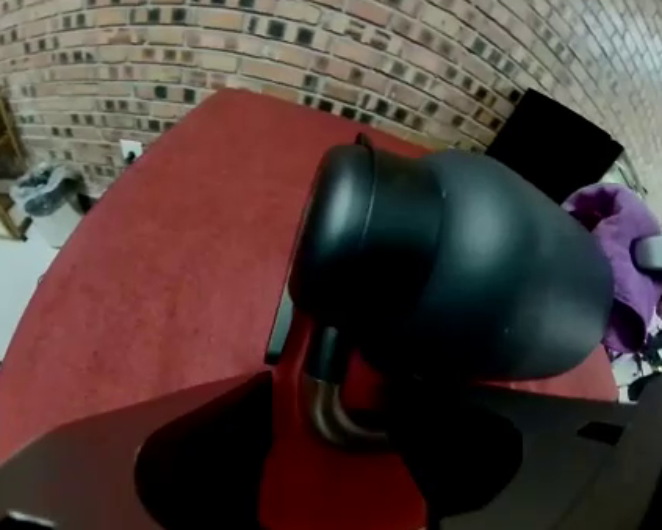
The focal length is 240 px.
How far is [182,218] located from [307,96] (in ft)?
2.081

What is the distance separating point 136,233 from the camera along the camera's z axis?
0.152 m

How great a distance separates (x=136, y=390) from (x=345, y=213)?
143 millimetres

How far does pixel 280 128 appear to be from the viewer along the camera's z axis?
32.1 centimetres

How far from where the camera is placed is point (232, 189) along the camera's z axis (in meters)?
0.213

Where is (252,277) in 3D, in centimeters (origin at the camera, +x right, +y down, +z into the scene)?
(-5.8, 1.0, 16.9)

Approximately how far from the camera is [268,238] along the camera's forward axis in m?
0.194

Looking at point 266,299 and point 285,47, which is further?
point 285,47

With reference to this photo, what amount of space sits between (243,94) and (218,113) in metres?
0.119

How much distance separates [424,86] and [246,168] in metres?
0.670

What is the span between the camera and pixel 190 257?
6.28 inches

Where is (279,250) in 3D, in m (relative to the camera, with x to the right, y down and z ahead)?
(-0.043, -0.012, 0.191)

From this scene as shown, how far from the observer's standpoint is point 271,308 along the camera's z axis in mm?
161

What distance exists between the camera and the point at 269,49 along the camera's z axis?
19.05 inches

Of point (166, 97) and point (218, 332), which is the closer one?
point (218, 332)

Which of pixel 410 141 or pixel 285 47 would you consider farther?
pixel 410 141

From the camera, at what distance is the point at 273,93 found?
23.10 inches

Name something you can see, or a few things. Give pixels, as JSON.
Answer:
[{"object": "kettle", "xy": [460, 266]}, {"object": "dark panel", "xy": [553, 144]}]
